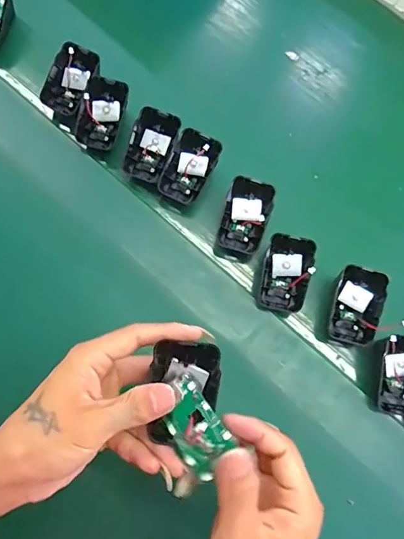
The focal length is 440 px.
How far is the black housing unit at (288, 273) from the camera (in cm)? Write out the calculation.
Edge pixels: (298, 237), (272, 311)
Real span: about 7.3 cm
Span in the image = sqrt((298 - 272)^2 + (311 - 237)^2) = 78 px
Depth = focal length * real span / span in the image = 440 * 7.3 / 78 = 41.2 cm
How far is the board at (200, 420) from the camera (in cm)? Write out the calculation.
Edge pixels: (165, 380), (219, 457)
Real span: about 6.0 cm
Span in the image = sqrt((219 - 165)^2 + (457 - 380)^2) = 94 px
Depth = focal length * real span / span in the image = 440 * 6.0 / 94 = 28.1 cm
